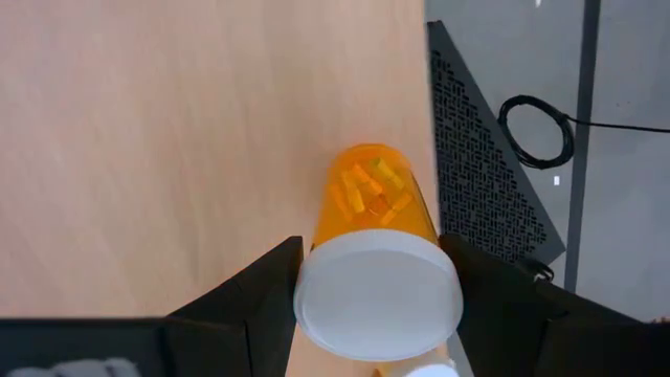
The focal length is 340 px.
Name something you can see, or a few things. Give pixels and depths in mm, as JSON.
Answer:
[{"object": "orange medicine bottle", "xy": [374, 199], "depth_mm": 102}, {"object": "shelf", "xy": [157, 125], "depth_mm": 128}, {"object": "perforated black panel", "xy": [482, 179], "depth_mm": 666}]

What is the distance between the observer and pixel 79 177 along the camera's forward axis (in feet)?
0.416

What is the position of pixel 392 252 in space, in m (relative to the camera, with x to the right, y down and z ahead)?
(0.013, 0.015, 0.078)

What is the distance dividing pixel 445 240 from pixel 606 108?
5.634ft

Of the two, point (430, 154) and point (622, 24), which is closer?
point (430, 154)

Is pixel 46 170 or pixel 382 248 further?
pixel 46 170

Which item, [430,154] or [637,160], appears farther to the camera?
[637,160]

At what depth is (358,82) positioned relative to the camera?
139mm

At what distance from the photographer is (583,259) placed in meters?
1.603

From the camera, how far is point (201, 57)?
4.88 inches

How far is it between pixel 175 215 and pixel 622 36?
1757 millimetres

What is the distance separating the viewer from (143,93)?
12.3cm

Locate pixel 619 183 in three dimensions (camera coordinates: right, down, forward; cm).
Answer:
(127.9, -2.8, 151.3)

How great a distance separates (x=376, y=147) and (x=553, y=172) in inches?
61.16

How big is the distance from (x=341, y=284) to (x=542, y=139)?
1.460 m

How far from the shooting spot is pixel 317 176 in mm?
148

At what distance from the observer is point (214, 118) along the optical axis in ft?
0.431

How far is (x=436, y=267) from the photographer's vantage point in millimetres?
80
